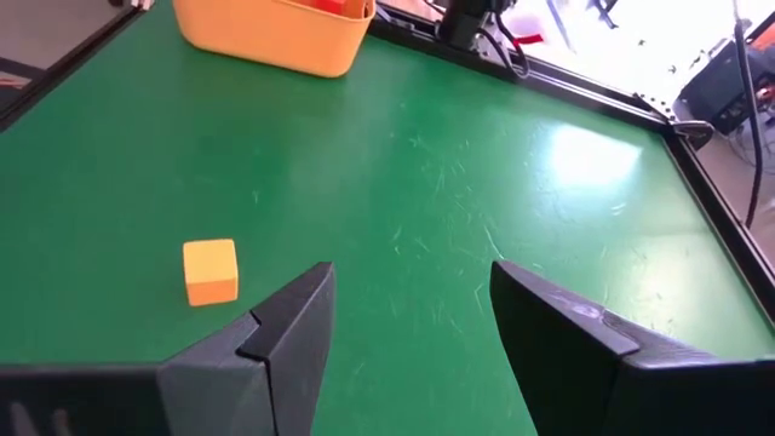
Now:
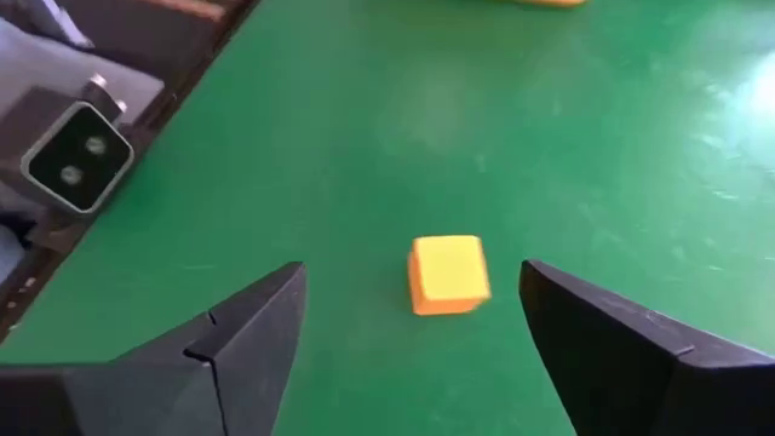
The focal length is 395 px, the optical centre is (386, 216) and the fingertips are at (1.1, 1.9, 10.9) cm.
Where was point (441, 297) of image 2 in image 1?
[202, 281]
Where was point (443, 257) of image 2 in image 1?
[207, 254]
